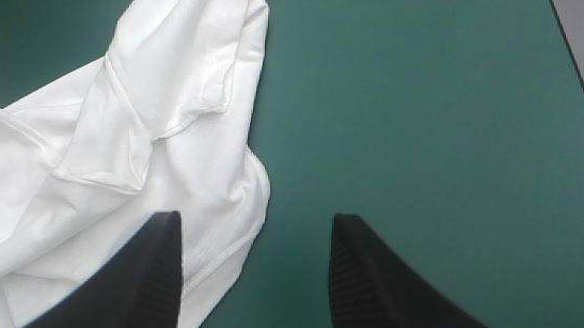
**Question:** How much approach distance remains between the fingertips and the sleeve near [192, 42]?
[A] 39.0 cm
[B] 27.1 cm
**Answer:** B

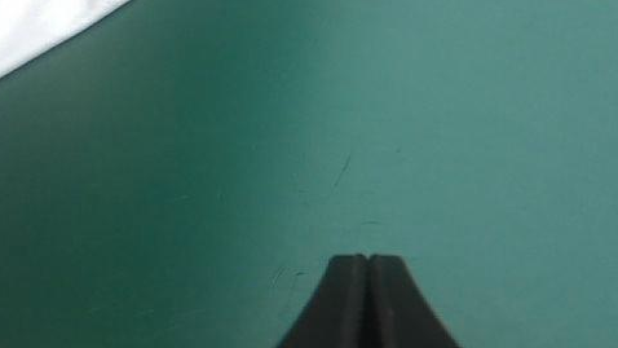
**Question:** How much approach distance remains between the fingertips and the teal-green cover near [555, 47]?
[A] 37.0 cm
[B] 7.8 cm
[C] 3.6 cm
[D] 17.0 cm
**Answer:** A

